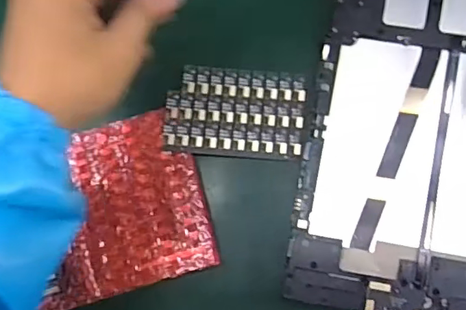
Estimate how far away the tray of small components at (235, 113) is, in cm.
36.6
